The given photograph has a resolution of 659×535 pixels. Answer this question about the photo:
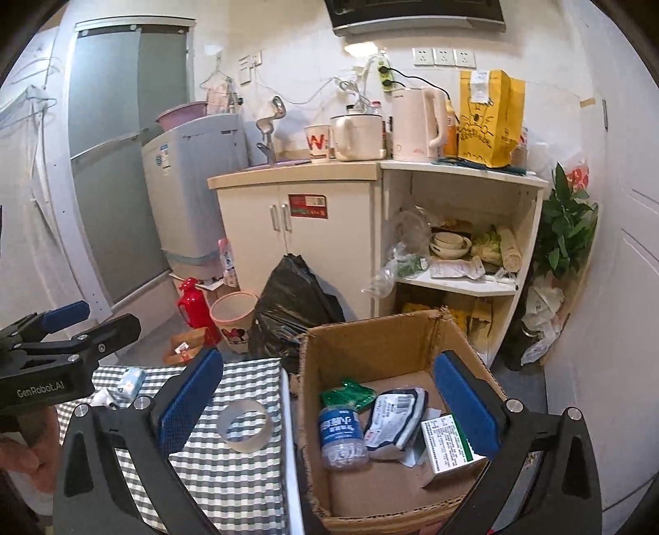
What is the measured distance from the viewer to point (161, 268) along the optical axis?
4.442ft

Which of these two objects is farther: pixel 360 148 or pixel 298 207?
pixel 298 207

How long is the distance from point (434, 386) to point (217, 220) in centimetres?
113.1

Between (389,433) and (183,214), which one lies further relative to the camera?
(183,214)

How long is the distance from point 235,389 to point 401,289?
931 millimetres

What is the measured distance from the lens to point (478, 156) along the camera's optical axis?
24.22 inches

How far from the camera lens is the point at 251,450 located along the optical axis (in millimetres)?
280

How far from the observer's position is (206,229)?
109.9 centimetres

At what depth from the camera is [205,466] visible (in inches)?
10.22

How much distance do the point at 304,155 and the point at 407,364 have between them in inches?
43.31

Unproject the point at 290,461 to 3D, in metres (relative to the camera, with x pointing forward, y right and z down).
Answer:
(0.280, -0.053, 0.254)

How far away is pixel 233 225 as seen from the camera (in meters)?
1.036

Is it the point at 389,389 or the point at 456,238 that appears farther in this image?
the point at 456,238

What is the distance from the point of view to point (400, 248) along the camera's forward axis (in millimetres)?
799

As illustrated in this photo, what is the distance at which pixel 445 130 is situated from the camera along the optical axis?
1.919 feet

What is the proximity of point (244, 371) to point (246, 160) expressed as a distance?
3.793 ft

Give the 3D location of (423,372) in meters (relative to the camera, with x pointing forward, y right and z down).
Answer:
(0.436, 0.178, 0.182)
